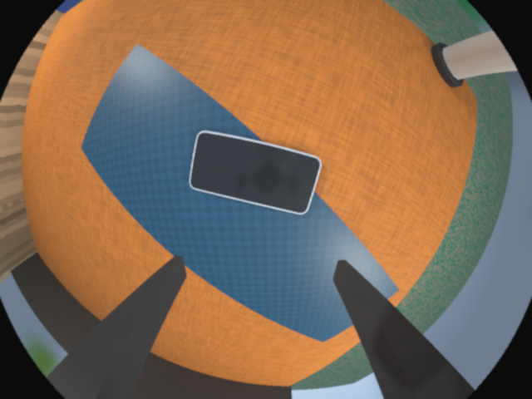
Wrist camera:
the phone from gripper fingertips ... 11.6 centimetres.
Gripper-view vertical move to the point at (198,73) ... Up.
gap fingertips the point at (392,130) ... 23.2 centimetres.
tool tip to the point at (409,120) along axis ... 11.1 centimetres.
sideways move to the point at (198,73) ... Left 7.6 centimetres.
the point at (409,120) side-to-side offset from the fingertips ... Right 20.7 centimetres.
